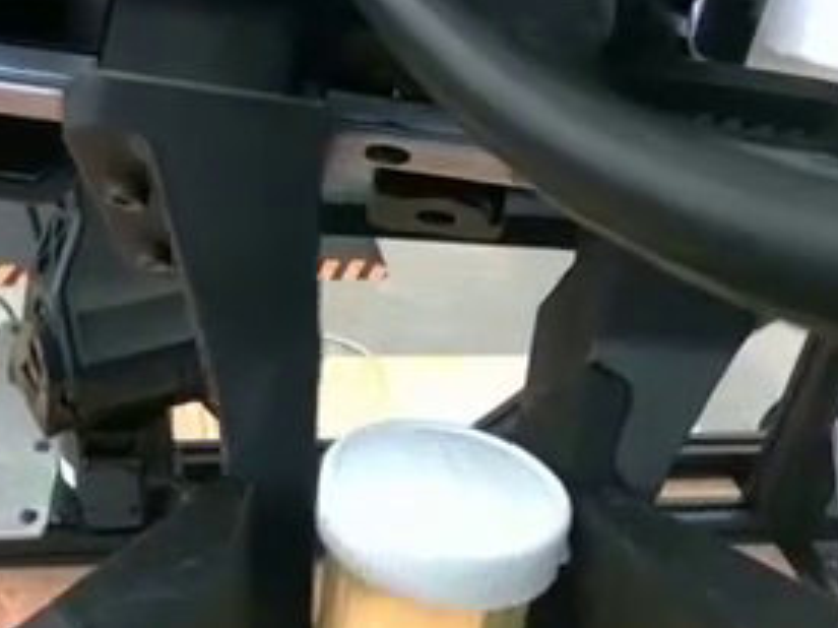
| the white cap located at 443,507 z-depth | 9.7 cm. |
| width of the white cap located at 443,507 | 2.4 cm. |
